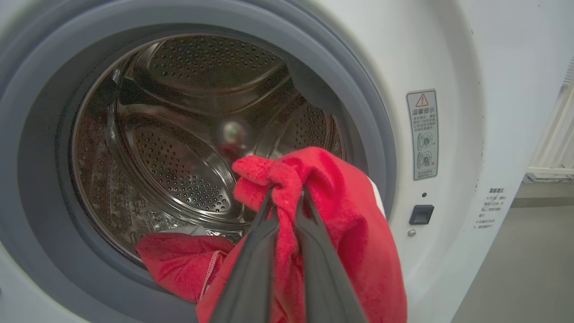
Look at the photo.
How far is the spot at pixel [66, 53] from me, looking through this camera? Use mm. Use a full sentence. In this image, the depth of the spot at pixel [66, 53] is roughly 137 mm.
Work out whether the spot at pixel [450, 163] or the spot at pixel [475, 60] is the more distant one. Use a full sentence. Looking at the spot at pixel [450, 163] and the spot at pixel [475, 60], the one further back is the spot at pixel [450, 163].
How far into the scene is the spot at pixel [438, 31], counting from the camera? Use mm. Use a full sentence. The distance from the camera to the spot at pixel [438, 31] comes out to 134 mm.
